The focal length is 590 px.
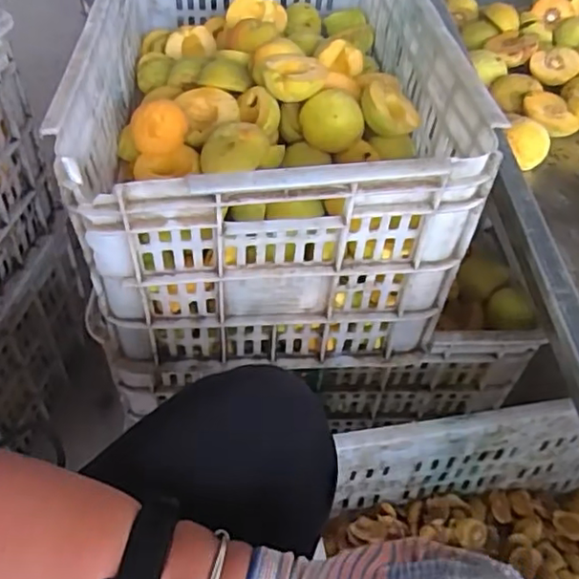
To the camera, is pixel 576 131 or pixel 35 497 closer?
pixel 35 497

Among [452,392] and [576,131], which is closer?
[576,131]

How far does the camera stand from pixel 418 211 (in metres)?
0.473

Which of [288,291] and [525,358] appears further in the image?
[525,358]

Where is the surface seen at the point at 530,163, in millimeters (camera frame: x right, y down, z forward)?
(270, -144, 670)

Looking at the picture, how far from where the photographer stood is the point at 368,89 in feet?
1.927

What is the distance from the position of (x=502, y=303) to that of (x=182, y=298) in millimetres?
422

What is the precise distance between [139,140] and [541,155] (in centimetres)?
44.6

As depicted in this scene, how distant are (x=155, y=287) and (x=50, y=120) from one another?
0.172 meters

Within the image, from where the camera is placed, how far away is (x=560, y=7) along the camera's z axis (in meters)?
0.853

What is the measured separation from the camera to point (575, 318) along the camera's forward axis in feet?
1.578

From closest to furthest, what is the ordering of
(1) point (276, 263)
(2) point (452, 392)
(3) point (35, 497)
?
(3) point (35, 497)
(1) point (276, 263)
(2) point (452, 392)

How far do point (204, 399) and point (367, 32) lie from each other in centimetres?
60.2

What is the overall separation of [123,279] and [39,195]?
289mm

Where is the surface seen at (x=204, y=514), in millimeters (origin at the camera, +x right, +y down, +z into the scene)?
(-50, 126, 353)

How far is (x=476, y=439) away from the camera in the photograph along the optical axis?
2.083ft

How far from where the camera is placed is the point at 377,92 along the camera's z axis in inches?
23.23

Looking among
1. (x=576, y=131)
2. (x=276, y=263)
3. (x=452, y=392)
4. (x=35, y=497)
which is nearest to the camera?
(x=35, y=497)

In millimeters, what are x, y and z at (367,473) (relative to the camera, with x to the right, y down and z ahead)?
(80, 191, 659)

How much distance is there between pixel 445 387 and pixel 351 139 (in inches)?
14.37

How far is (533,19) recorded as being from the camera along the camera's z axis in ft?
2.788

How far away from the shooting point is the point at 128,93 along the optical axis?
26.69 inches

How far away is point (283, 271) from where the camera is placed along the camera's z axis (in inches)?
20.60
